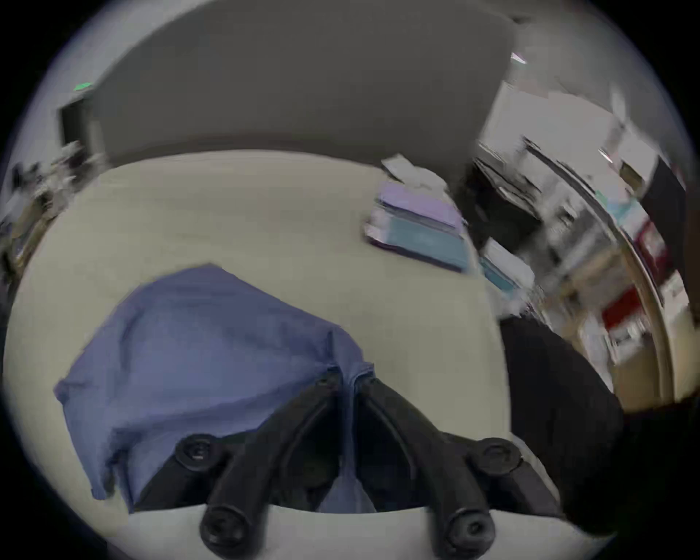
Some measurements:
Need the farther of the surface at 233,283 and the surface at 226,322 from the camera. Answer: The surface at 233,283.
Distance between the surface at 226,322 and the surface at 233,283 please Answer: About 58 mm, straight-line.
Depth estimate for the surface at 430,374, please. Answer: Around 188 mm.
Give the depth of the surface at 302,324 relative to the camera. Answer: 176 mm or so.
